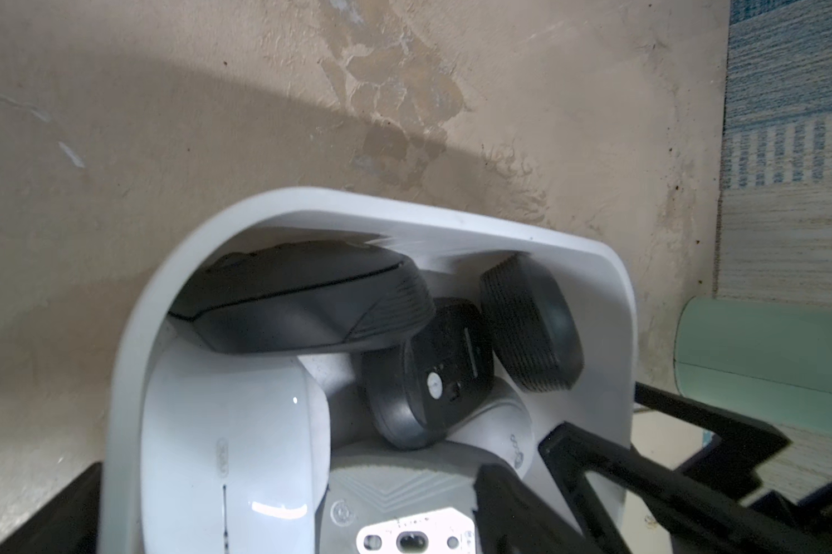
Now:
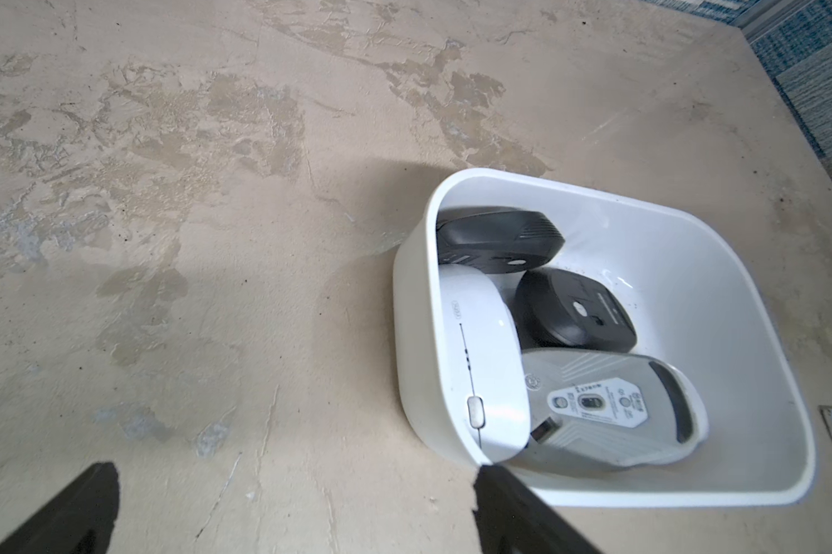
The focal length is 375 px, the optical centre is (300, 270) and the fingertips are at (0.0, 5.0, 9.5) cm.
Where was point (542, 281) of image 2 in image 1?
[394, 355]
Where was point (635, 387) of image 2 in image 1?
[469, 523]
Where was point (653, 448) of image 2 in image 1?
out of view
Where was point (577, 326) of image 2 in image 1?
[422, 426]
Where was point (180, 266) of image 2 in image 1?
out of view
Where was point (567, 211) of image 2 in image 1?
[459, 239]
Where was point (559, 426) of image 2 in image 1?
out of view
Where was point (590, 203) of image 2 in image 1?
[494, 239]
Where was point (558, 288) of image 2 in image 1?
[413, 365]
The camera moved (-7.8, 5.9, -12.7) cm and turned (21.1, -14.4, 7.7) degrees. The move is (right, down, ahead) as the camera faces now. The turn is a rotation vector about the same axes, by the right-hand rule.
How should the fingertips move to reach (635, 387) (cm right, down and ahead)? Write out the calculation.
In image 1: (469, 523)
Lens distortion: small
Corrected for the turn = (469, 523) rotated by (-21.1, 14.4, -7.7) degrees = (812, 869)
Shift in y = 869 - 387 = 482 px
Pixels from centre = 869 - 270 = 599 px
Depth = (focal length · move down - pixels from centre · move ahead) / shift = (375 · 5.9 - 599 · (-12.7)) / 482 = (2212.5 - (-7607.3)) / 482 = 9819.8 / 482 = 20.4 cm
Right of the camera ≈ 18.4 cm
Down from the camera ≈ 6.0 cm
Offset = (right, down, depth) - fingertips = (18.4, 6.0, 20.4) - (0.0, 5.0, 9.5) = (18.4, 1.0, 10.9) cm
Between the fingers? no
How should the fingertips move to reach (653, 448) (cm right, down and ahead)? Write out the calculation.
In image 1: out of view, so can't triangulate
Estimated depth ≈ 19.6 cm
Right of the camera ≈ 18.6 cm
Down from the camera ≈ 8.7 cm
Offset = (right, down, depth) - fingertips = (18.6, 8.7, 19.6) - (0.0, 5.0, 9.5) = (18.6, 3.7, 10.1) cm
Between the fingers? no
